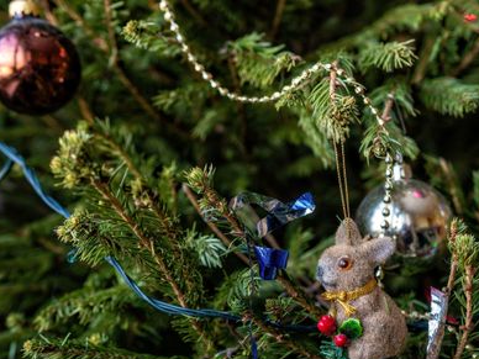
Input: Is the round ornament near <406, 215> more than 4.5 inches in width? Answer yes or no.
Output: no
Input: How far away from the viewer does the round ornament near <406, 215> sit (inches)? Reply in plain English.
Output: It's about 21.5 inches away.
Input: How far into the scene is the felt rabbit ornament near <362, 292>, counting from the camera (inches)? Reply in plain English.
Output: The camera is 19.3 inches from the felt rabbit ornament near <362, 292>.
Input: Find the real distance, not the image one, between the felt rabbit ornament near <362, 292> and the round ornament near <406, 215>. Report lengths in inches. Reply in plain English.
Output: Close to 3.1 inches.
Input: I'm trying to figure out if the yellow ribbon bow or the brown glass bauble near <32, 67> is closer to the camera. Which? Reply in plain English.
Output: The yellow ribbon bow, by the look of it.
